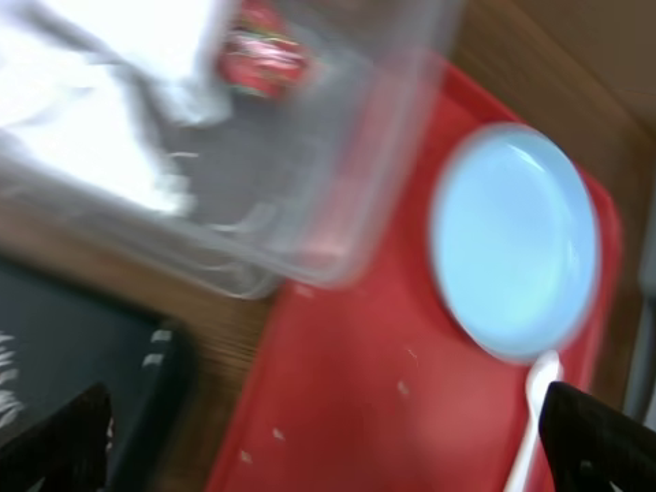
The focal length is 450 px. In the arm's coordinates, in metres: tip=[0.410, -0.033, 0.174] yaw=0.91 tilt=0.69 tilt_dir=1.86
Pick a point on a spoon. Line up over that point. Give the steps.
Spoon: at (545, 371)
Going straight down, the gripper lands at: (192, 326)
Offset right in the image ≈ 0.288 m
Offset up in the image ≈ -0.045 m
Image right, in the arm's axes = (cos(yaw), sin(yaw)) = (cos(0.91), sin(0.91)) = (0.614, 0.790)
Image up, in the arm's axes = (-sin(yaw), cos(yaw)) = (-0.790, 0.614)
Move = offset right · image right + offset up · image up = 0.288 · (0.614, 0.790) + (-0.045) · (-0.790, 0.614) = (0.212, 0.200) m
Goal = tip + move = (0.410, -0.033) + (0.212, 0.200) = (0.622, 0.167) m
Length of the move = √(0.212² + 0.200²) = 0.291 m
Already lined up (within 0.02 m)? 0.291 ≥ 0.02, so no
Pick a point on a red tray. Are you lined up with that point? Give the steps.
Red tray: at (381, 409)
Going straight down, the gripper lands at: (192, 326)
Offset right in the image ≈ 0.131 m
Offset up in the image ≈ -0.061 m
Image right, in the arm's axes = (cos(yaw), sin(yaw)) = (cos(0.91), sin(0.91)) = (0.614, 0.790)
Image up, in the arm's axes = (-sin(yaw), cos(yaw)) = (-0.790, 0.614)
Move = offset right · image right + offset up · image up = 0.131 · (0.614, 0.790) + (-0.061) · (-0.790, 0.614) = (0.129, 0.066) m
Goal = tip + move = (0.410, -0.033) + (0.129, 0.066) = (0.539, 0.033) m
Length of the move = √(0.129² + 0.066²) = 0.145 m
Lined up (within 0.02 m)? 0.145 ≥ 0.02, so no
